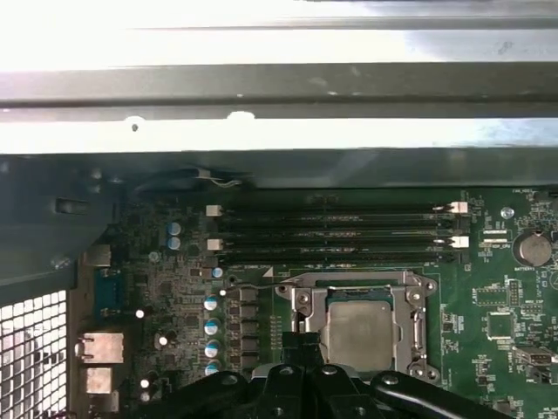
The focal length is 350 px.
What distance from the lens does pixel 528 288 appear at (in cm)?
22.1

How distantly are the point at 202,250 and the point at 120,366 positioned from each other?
0.082 meters

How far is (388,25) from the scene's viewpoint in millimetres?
253

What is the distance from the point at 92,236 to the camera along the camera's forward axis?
168 millimetres

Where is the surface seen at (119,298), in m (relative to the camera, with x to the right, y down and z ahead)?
(-0.100, 0.053, 0.217)

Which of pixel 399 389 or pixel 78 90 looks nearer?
pixel 78 90

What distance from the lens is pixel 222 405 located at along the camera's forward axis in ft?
0.329

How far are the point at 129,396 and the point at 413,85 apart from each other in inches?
9.22

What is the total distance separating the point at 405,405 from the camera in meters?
0.100

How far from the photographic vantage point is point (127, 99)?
0.242 feet

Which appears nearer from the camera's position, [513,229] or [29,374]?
[29,374]

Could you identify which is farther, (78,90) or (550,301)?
(550,301)

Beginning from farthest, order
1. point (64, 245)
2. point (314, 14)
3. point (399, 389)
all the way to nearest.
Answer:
1. point (314, 14)
2. point (64, 245)
3. point (399, 389)

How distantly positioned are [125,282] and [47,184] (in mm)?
109

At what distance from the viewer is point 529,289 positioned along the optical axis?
0.221m

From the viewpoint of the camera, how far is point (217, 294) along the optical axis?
22.0 cm

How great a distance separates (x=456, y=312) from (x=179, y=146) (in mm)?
214

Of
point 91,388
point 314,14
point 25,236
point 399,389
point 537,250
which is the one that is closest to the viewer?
point 399,389

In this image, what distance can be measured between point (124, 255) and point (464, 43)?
28.2 cm

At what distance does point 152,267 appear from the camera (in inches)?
8.71

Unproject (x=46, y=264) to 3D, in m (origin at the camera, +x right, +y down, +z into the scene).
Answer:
(-0.099, 0.022, 0.147)

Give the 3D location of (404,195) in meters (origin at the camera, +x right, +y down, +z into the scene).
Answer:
(0.082, -0.011, 0.222)

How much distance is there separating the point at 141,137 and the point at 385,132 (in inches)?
2.07
